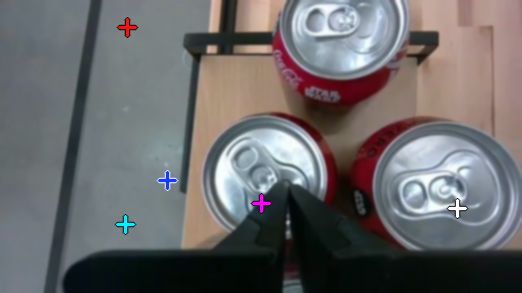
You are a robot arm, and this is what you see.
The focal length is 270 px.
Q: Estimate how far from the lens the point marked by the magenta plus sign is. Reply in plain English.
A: About 0.08 meters from the camera.
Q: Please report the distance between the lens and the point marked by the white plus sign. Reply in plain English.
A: The point marked by the white plus sign sits about 0.10 meters away.
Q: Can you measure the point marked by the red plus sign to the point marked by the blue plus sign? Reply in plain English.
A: About 0.87 meters, straight-line.
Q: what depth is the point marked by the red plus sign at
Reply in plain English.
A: Roughly 1.42 meters from the viewpoint.
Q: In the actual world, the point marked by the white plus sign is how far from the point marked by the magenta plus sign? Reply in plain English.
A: Somewhere around 0.07 meters.
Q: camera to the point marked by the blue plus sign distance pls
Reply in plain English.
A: Around 1.28 meters.
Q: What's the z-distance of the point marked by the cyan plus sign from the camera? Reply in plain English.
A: The camera is 1.30 meters from the point marked by the cyan plus sign.
